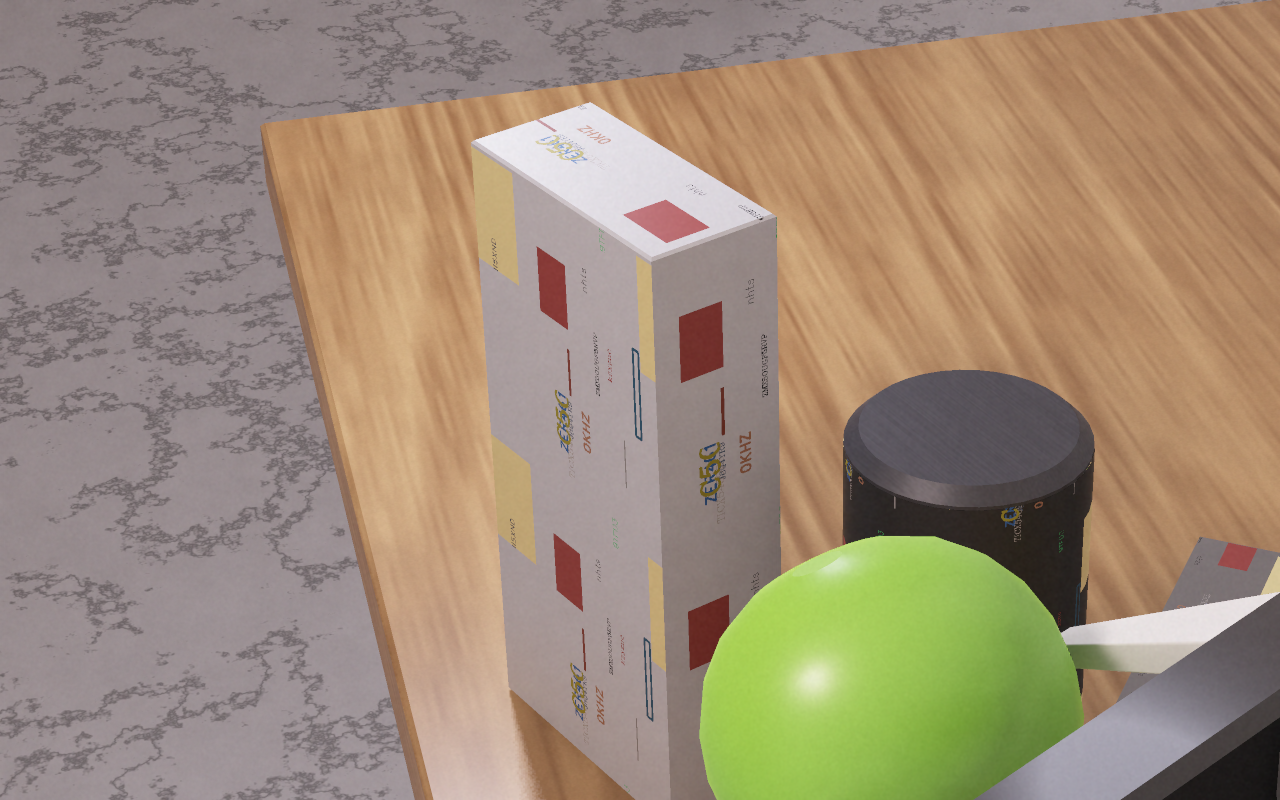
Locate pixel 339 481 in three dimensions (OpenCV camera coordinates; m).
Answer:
(-0.105, 0.028, 1.065)

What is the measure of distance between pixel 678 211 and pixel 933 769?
1.148 ft

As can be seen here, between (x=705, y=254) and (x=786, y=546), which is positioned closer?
(x=705, y=254)

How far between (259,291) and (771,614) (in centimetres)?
225.8

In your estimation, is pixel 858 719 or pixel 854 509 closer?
pixel 858 719

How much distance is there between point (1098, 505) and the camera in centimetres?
99.2

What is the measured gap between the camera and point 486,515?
3.278ft

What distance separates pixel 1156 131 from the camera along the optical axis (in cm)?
122.2

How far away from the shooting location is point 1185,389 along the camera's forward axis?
1052 millimetres

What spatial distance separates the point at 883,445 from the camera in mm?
799

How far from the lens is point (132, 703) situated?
2.180m

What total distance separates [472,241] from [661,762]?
1.180ft

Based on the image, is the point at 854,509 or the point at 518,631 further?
the point at 518,631

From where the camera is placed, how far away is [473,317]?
111.2cm

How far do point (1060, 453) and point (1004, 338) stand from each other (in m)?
0.296

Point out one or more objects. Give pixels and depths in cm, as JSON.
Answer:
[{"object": "box", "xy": [625, 430], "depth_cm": 80.2}]

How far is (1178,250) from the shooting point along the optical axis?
113.7cm

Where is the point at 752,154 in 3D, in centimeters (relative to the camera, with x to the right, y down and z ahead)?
(4.5, -9.8, 121.7)
